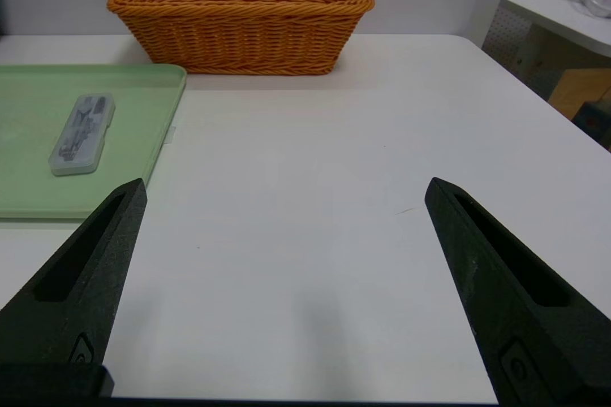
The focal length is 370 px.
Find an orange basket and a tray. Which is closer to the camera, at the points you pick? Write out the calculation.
Orange basket: pixel (238, 37), depth ≈ 41.1 cm
Tray: pixel (30, 186), depth ≈ 29.2 cm
Compare the depths: 29.2 < 41.1
Answer: tray
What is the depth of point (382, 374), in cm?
18.1
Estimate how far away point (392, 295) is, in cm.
21.5
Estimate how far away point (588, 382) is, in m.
0.061
